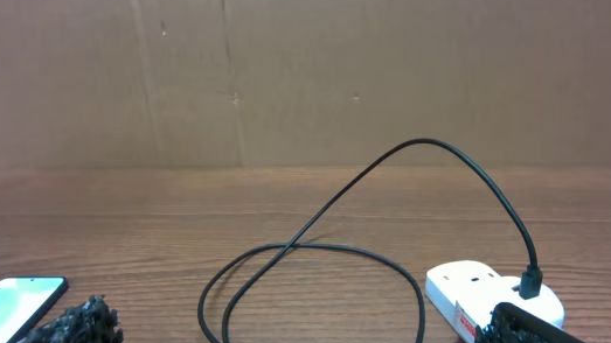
Need to know: does aligning with the phone at (4, 313) require a leftward move of the jaws?
A. Yes
B. No
A
After a 32 centimetres push forward along its pointing axis, is the end effector still shy of the phone at (4, 313)?
A. No
B. Yes
A
